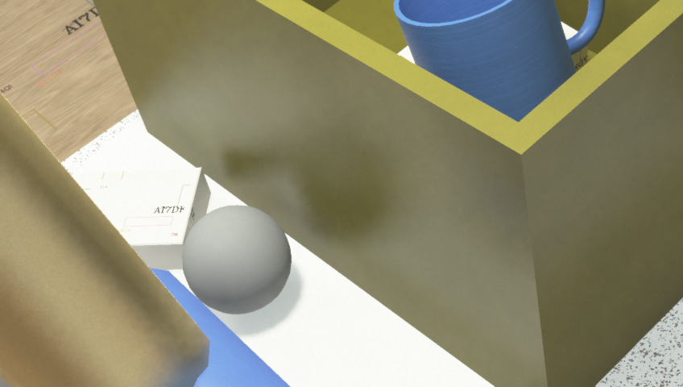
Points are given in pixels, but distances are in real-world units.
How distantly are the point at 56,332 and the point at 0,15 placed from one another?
1768 mm

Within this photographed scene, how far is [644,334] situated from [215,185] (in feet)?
1.015

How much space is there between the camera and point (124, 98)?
197.5cm

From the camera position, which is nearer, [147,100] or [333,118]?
[333,118]

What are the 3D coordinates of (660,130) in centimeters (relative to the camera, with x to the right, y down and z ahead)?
(15.5, -3.1, 62.3)

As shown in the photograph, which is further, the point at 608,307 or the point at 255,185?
the point at 255,185

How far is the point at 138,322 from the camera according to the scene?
545mm

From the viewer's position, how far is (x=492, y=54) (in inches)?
28.06

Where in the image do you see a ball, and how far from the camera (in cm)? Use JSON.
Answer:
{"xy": [236, 260], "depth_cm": 74.9}

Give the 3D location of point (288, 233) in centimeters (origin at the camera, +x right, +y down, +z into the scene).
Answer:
(-3.4, 2.6, 82.9)

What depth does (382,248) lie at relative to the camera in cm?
72.5

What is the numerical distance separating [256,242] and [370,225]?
3.01 inches

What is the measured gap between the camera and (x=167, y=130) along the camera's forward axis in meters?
0.886

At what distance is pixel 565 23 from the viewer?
35.20 inches

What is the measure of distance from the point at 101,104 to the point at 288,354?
127.6 centimetres

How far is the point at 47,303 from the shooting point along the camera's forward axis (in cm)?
49.7

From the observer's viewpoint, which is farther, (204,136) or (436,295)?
(204,136)

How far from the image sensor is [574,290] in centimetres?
64.0
